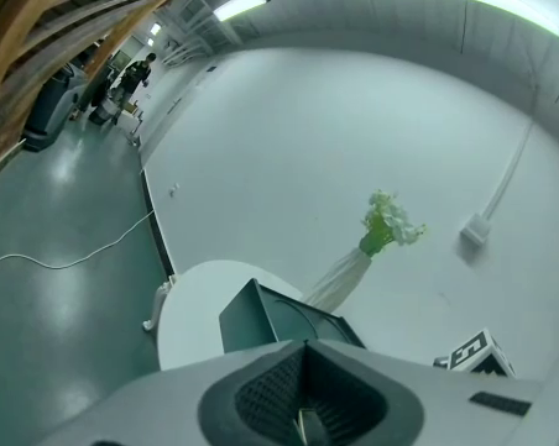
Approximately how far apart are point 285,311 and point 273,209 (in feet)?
2.354

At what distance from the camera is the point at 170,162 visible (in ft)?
5.983

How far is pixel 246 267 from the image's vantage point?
45.6 cm

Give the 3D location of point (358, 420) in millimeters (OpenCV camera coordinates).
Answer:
(31, 82, 47)

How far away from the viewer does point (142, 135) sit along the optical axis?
3.128 meters

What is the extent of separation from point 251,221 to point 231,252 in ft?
0.639

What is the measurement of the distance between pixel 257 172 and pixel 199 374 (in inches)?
42.62

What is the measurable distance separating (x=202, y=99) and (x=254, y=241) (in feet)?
7.076

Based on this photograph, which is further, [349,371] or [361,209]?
[361,209]

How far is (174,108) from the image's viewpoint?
2609 mm

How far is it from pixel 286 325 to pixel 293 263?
57.6 cm

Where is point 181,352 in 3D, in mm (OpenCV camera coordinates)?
(-105, 128, 154)

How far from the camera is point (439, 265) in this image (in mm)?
501

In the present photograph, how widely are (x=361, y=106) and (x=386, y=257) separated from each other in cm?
82.5

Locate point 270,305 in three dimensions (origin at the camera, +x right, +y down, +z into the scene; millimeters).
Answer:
(-14, 106, 225)

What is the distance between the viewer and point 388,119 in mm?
793

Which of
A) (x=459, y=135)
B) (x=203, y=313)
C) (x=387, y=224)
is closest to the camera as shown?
(x=203, y=313)

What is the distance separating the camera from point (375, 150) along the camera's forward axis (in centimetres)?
77.3

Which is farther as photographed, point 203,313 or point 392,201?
point 392,201

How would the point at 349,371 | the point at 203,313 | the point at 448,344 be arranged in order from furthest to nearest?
1. the point at 448,344
2. the point at 203,313
3. the point at 349,371

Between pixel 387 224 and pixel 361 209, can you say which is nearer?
pixel 387 224

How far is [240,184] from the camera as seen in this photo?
1116 millimetres

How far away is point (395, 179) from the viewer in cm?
68.5
